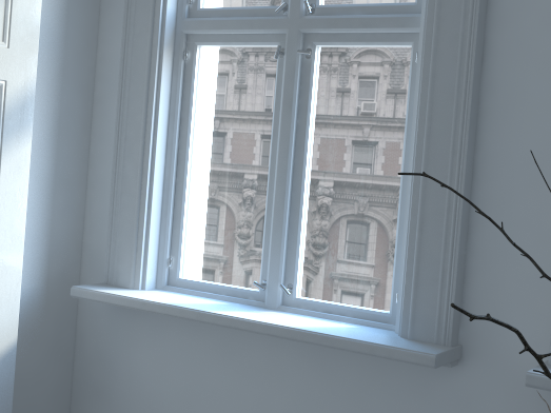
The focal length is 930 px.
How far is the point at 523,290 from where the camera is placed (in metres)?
2.89

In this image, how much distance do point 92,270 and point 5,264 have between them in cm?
57

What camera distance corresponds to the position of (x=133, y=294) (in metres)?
3.45

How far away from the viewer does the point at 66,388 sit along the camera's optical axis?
3.81 metres

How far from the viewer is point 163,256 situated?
143 inches

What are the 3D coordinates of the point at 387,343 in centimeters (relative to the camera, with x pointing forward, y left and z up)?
(290, -34, -42)

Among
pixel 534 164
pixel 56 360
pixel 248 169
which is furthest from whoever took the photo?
pixel 56 360

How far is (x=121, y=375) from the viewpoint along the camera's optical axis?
12.1ft

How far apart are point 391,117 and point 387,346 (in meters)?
0.80

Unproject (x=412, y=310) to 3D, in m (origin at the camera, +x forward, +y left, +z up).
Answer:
(3.00, -0.44, -0.33)

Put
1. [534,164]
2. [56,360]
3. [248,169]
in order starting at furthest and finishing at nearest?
[56,360]
[248,169]
[534,164]

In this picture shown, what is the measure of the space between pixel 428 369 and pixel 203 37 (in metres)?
1.49

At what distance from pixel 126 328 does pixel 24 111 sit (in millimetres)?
972

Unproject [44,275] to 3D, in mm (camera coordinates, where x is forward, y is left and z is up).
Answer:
(3634, 903, -270)

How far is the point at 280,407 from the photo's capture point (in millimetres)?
3329

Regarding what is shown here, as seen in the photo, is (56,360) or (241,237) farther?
(56,360)

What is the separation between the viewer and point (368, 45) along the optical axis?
128 inches

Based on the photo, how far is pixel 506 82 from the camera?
2.92 metres

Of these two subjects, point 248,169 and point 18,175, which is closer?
point 18,175

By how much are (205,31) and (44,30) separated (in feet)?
2.01

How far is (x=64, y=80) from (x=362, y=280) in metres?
1.40

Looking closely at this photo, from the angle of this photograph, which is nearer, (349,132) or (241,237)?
(349,132)

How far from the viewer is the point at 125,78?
3.61 m
